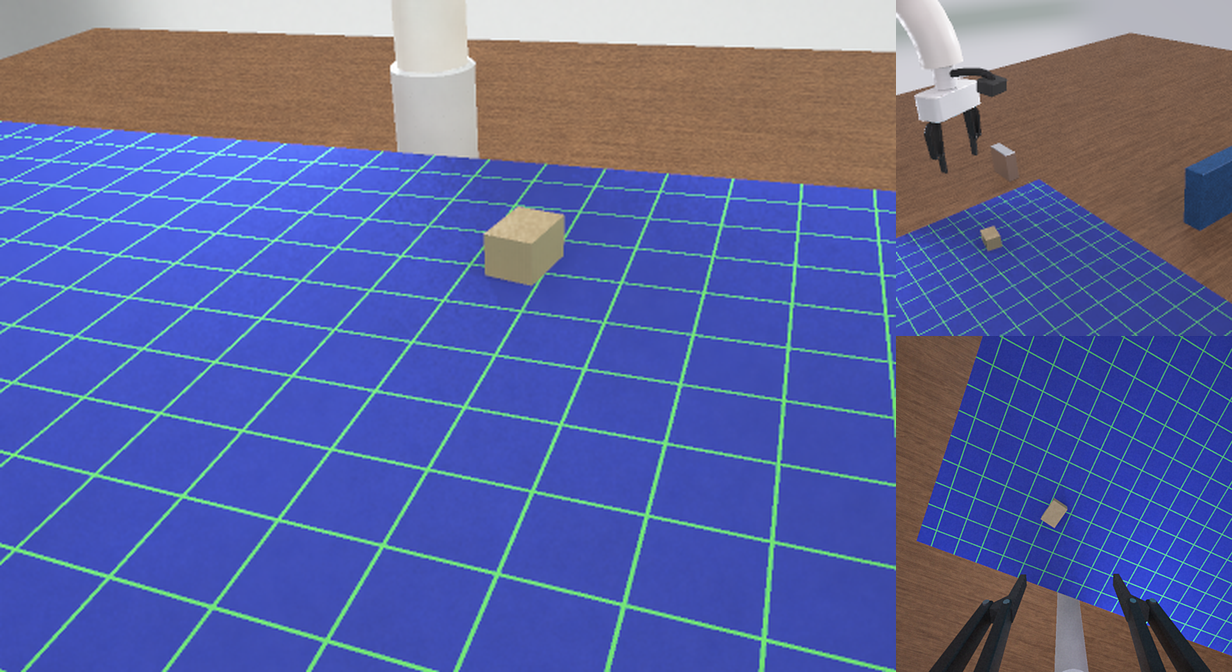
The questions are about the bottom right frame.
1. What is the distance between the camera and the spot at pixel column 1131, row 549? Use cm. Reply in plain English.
The distance from the camera to the spot at pixel column 1131, row 549 is 39.1 cm.
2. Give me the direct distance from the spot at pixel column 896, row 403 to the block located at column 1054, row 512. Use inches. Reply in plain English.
distance from the spot at pixel column 896, row 403 to the block located at column 1054, row 512 is roughly 59.9 in
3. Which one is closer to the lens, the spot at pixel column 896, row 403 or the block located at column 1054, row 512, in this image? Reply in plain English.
Depth-wise, of the spot at pixel column 896, row 403 and the block located at column 1054, row 512, the nearer is the block located at column 1054, row 512.
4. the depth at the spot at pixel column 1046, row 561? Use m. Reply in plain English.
The spot at pixel column 1046, row 561 has a depth from the camera of 0.395 m.
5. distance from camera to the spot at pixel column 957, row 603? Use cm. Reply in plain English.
The depth of the spot at pixel column 957, row 603 is 148.9 cm.
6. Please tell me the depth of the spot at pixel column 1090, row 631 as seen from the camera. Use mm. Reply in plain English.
The spot at pixel column 1090, row 631 appears at a camera distance of 1556 mm.
